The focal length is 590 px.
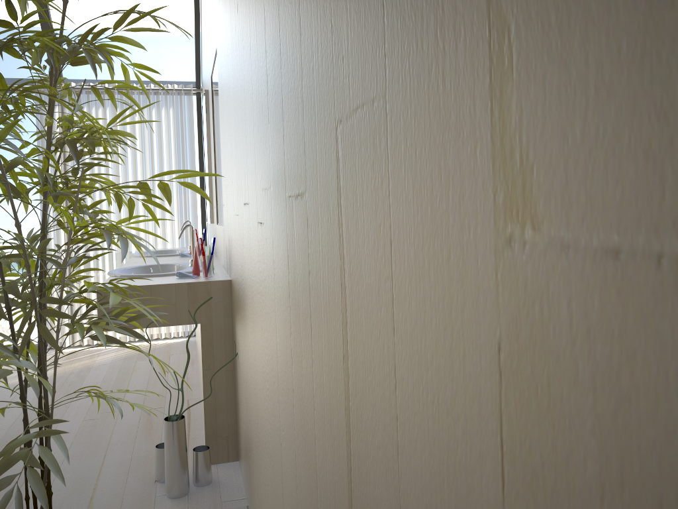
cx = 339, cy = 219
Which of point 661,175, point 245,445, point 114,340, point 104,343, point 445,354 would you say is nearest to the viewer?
point 661,175

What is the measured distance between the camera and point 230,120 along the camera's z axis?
2169 millimetres

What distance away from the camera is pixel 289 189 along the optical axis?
1.02 m

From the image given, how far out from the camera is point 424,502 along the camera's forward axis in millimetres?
471

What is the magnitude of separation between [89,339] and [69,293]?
12.5 feet

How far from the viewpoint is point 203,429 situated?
108 inches

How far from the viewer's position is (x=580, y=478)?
11.0 inches

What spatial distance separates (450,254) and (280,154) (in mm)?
729

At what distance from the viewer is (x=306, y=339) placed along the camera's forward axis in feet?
3.01

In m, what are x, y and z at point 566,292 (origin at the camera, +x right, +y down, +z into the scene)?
(0.11, 0.04, 0.28)

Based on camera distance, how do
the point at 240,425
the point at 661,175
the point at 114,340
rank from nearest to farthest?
the point at 661,175 → the point at 114,340 → the point at 240,425

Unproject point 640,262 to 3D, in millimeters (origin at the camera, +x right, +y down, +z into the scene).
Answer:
(121, 17, 236)

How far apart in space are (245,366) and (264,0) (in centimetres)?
124

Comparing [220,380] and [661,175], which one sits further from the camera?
[220,380]

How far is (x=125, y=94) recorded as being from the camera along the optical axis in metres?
1.43

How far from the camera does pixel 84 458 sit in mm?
2578

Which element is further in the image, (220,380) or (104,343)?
(220,380)

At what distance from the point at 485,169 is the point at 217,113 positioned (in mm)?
2805

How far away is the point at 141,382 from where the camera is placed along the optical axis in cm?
369

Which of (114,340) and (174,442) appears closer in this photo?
(114,340)

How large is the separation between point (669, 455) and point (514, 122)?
0.58 feet

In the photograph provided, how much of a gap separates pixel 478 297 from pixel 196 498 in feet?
7.09

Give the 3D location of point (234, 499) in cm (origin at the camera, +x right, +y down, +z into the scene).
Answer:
(-39, 103, 217)
